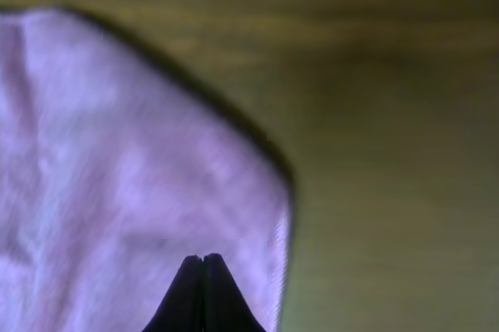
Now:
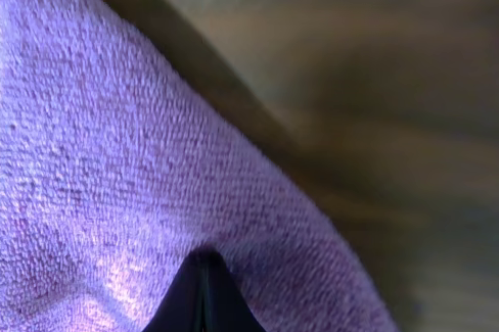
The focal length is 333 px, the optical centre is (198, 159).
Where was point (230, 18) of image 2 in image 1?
out of view
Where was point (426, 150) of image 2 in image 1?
[284, 20]
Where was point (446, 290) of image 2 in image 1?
[303, 93]
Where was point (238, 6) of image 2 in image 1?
out of view
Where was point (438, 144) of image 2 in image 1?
[288, 16]
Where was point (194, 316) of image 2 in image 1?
on the gripper
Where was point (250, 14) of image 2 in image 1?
out of view
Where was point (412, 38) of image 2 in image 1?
out of view
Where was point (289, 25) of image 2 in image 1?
out of view
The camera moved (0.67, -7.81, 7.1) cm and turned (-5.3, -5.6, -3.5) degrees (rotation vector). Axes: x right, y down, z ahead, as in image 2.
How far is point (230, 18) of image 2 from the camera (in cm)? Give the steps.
In image 1: out of view, so can't triangulate
Depth ≈ 8.7 cm
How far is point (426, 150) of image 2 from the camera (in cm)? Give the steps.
In image 1: (284, 20)
Lens distortion: small
With the camera's turn undone = (284, 20) rotated by (5.3, 5.6, 3.5) degrees = (335, -16)
Disparity in y = -16 − 150 = -166 px
Pixels from centre = -16 − 159 = -175 px
Depth = (focal length × move down − pixels from centre × move ahead) ÷ disparity = (333 × (-7.81) − (-175) × 7.1) ÷ (-166) = (-2600.73 − (-1242.5)) ÷ (-166) = -1358.23 ÷ (-166) = 8.2 cm
